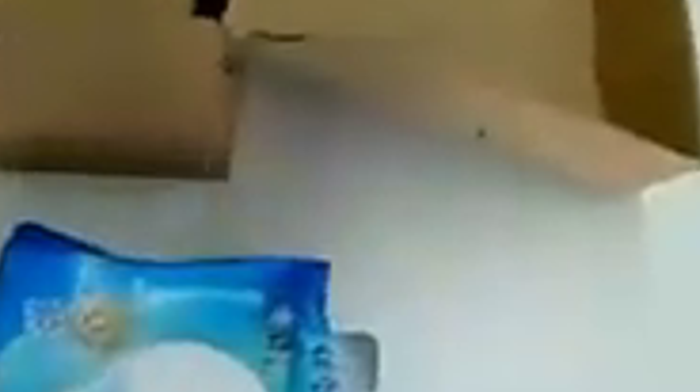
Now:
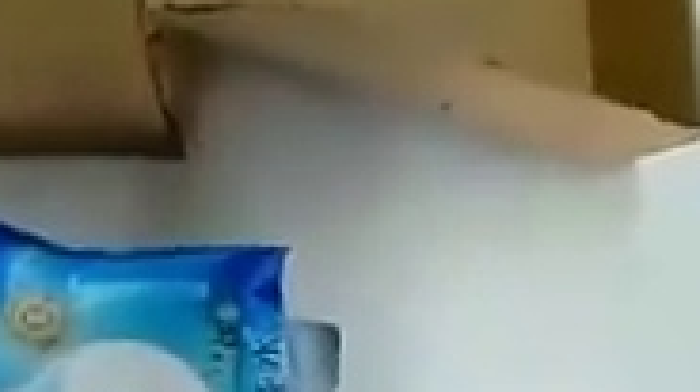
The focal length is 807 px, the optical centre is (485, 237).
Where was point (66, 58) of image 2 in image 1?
[140, 78]
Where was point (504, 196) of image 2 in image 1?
[522, 220]
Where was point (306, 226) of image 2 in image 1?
[345, 242]
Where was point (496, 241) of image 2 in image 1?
[516, 260]
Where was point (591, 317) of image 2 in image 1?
[603, 330]
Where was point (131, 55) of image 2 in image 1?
[204, 78]
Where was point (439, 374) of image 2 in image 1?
[467, 380]
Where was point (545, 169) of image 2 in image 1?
[559, 196]
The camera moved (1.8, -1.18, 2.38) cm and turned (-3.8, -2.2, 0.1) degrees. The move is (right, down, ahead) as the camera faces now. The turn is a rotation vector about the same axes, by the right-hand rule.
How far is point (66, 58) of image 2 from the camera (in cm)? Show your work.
Same point in image 1: (140, 78)
Lens distortion: too large to triangulate
Depth ≈ 17.6 cm
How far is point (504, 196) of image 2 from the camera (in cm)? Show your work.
Same point in image 1: (522, 220)
Lens distortion: small
Without the rotation = (522, 220) rotated by (3.8, 2.2, -0.1) degrees = (553, 166)
Parallax in x = 553 − 504 = 49 px
Pixels from centre = 553 − 485 = 68 px
Depth = (focal length × move right − pixels from centre × move ahead) ÷ parallax = (807 × 1.8 − 68 × 2.38) ÷ 49 = (1452.6 − 161.84) ÷ 49 = 1290.76 ÷ 49 = 26.3 cm
